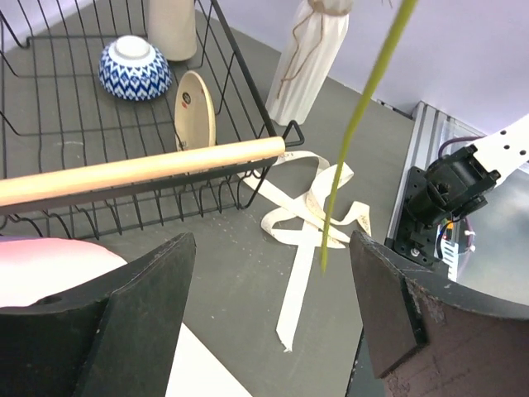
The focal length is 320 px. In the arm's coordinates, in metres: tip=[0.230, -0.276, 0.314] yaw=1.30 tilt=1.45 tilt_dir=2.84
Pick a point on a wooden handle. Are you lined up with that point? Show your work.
Wooden handle: pixel (48, 185)
Where the gripper would land if lowered straight down: (219, 343)
Offset right in the picture: about -0.149 m
Offset up in the picture: about 0.071 m
Picture right, in the arm's axes = (cos(yaw), sin(yaw)) = (cos(1.30), sin(1.30)) = (0.267, 0.964)
Picture up, in the arm's axes = (-sin(yaw), cos(yaw)) = (-0.964, 0.267)
Move = offset right * picture right + offset up * picture up = -0.149 * (0.267, 0.964) + 0.071 * (-0.964, 0.267) = (-0.108, -0.125) m
Target = tip + move = (0.230, -0.276) + (-0.108, -0.125) = (0.122, -0.401) m
Length of the move = sqrt((-0.108)^2 + (-0.125)^2) = 0.165 m
Lined up (within 0.02 m)? 0.165 >= 0.02, so no
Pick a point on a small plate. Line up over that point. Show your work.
Small plate: pixel (193, 107)
Where the gripper would land if lowered straight down: (219, 343)
Offset right in the picture: about -0.072 m
Offset up in the picture: about 0.308 m
Picture right, in the arm's axes = (cos(yaw), sin(yaw)) = (cos(1.30), sin(1.30)) = (0.267, 0.964)
Picture up, in the arm's axes = (-sin(yaw), cos(yaw)) = (-0.964, 0.267)
Move = offset right * picture right + offset up * picture up = -0.072 * (0.267, 0.964) + 0.308 * (-0.964, 0.267) = (-0.316, 0.013) m
Target = tip + move = (0.230, -0.276) + (-0.316, 0.013) = (-0.086, -0.263) m
Length of the move = sqrt((-0.316)^2 + 0.013^2) = 0.316 m
Lined up to begin with (within 0.02 m)? 0.316 >= 0.02, so no
